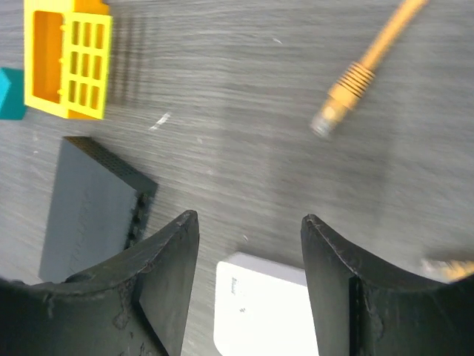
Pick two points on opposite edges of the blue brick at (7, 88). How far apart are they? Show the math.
Real size ≈ 5.2 cm
Opposite edges: (6, 118), (8, 68)
Size in the image = √((8 − 6)² + (118 − 68)²) = 50 px
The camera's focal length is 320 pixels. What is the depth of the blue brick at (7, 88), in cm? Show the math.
Distance = focal length × real size / size in the image = 320 × 5.2 / 50 = 33.3 cm
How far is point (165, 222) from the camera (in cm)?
26.5
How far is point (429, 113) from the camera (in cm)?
16.4
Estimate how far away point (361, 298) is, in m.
0.065
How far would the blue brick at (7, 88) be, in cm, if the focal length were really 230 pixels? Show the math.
Distance = focal length × real size / size in the image = 230 × 5.2 / 50 = 23.9 cm
